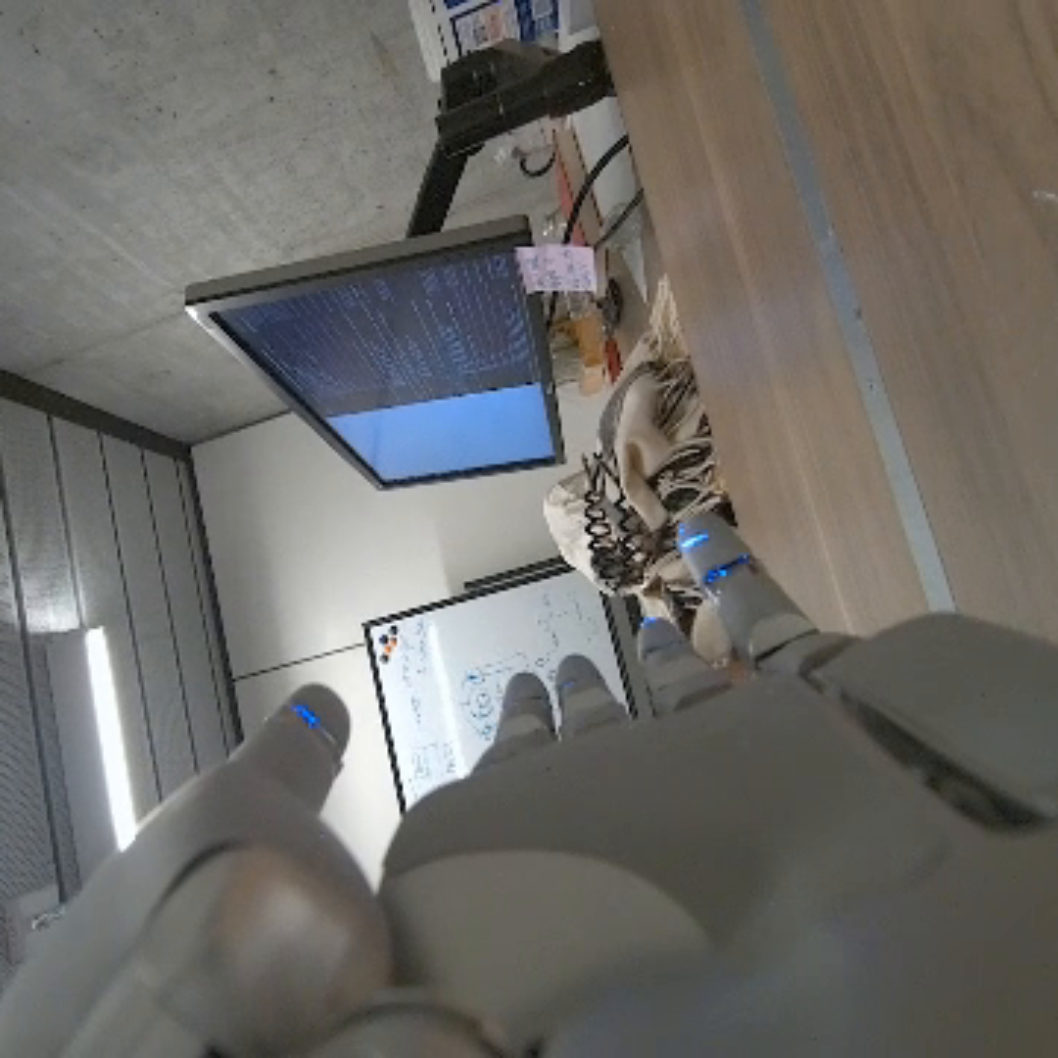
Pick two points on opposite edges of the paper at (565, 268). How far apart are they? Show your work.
Real size ≈ 7.5 cm
Endpoints: (521, 268), (595, 268)
Size in the image = 595 − 521 = 74 px
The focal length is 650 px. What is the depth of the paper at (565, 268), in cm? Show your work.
Distance = focal length × real size / size in the image = 650 × 7.5 / 74 = 65.9 cm
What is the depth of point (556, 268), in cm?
67.4
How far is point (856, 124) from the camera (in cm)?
21.6
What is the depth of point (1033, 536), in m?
0.180
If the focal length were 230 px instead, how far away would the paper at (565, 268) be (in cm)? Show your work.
Distance = focal length × real size / size in the image = 230 × 7.5 / 74 = 23.3 cm
